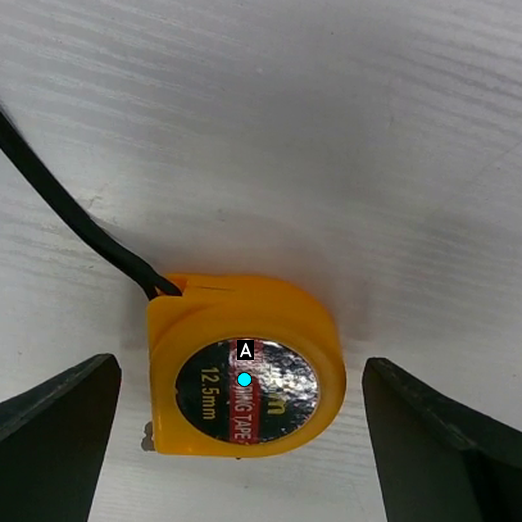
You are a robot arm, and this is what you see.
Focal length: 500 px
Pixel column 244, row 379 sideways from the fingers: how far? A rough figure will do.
Measured left/right from the fingertips, pixel column 244, row 379 sits 2mm to the right.
